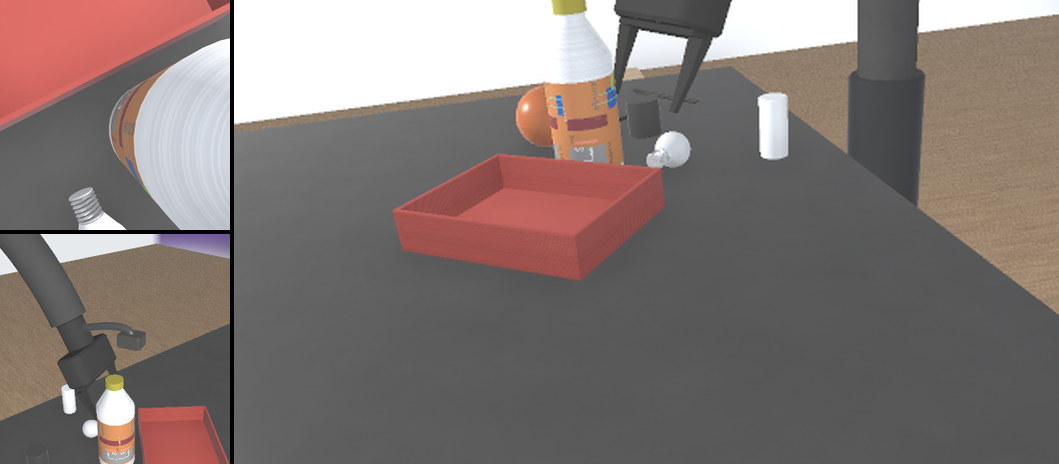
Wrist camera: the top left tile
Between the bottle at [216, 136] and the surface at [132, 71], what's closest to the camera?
bottle at [216, 136]
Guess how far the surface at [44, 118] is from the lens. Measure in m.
0.204
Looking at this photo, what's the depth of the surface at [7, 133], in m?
0.201
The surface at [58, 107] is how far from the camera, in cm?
20.5
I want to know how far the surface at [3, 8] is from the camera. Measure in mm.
198
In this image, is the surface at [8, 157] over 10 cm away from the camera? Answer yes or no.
Yes.
